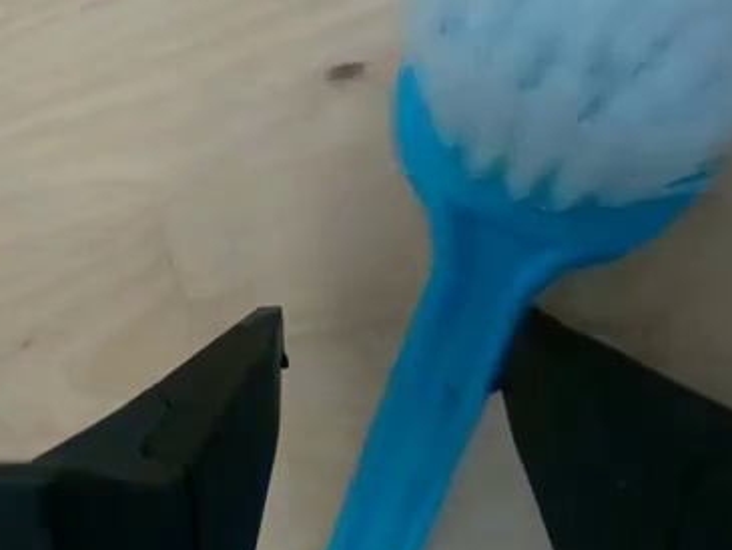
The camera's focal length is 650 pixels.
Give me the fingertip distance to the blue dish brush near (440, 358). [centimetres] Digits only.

1.3

